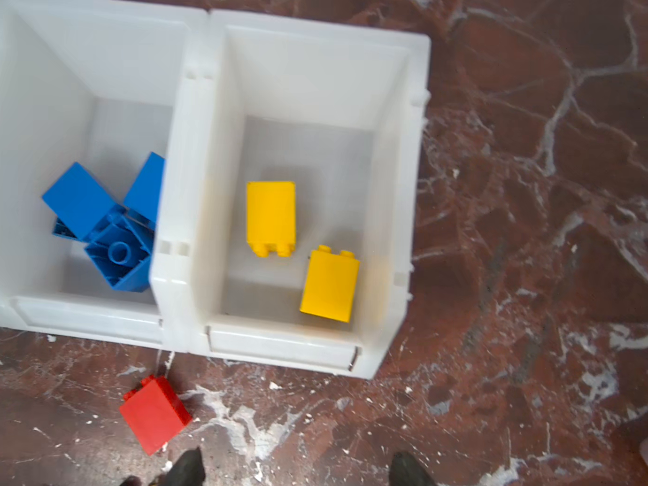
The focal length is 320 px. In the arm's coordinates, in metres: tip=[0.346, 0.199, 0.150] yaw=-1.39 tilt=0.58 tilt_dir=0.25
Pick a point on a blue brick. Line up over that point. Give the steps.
Blue brick: at (76, 198)
Spot straight below the gripper: (297, 378)
Gap right in the image ≈ -0.141 m
Gap up in the image ≈ 0.113 m
Image right, in the arm's axes = (cos(yaw), sin(yaw)) = (cos(-1.39), sin(-1.39)) = (0.180, -0.984)
Image up, in the arm's axes = (-sin(yaw), cos(yaw)) = (0.984, 0.180)
Move = gap right × image right + gap up × image up = -0.141 × (0.180, -0.984) + 0.113 × (0.984, 0.180) = (0.086, 0.159) m
Target = tip + move = (0.346, 0.199) + (0.086, 0.159) = (0.432, 0.358) m
Length of the move = √(0.086² + 0.159²) = 0.181 m
Lined up before moving (within 0.02 m)? 0.181 ≥ 0.02, so no
